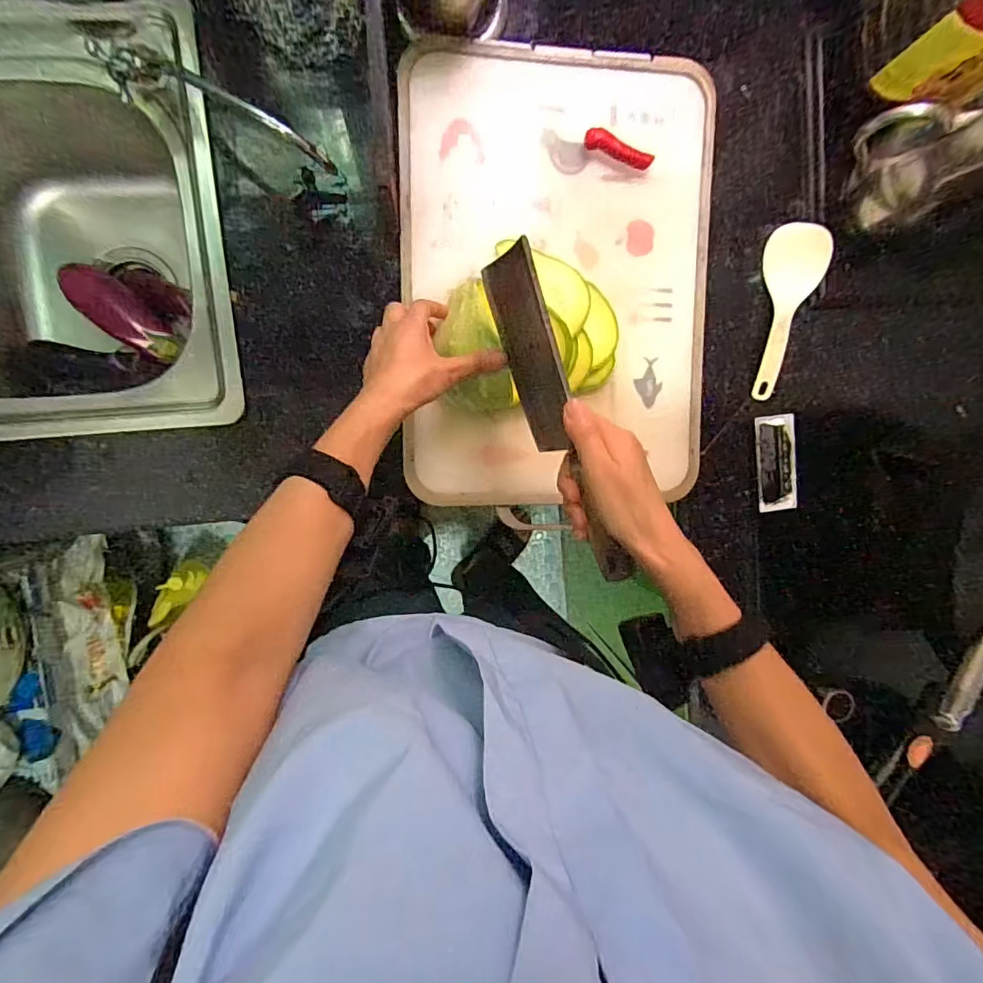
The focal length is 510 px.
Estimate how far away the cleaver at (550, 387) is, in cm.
42.4
